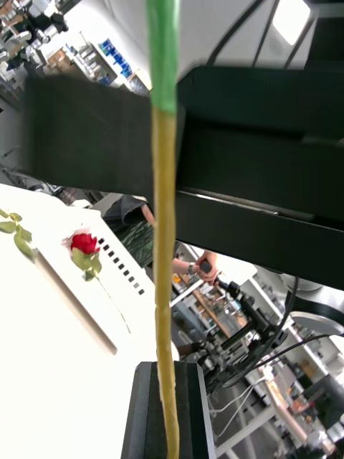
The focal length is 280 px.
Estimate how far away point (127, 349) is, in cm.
68.2
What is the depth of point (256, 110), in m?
0.089
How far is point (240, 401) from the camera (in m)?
3.714
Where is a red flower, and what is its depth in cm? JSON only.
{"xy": [87, 244], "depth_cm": 77.0}
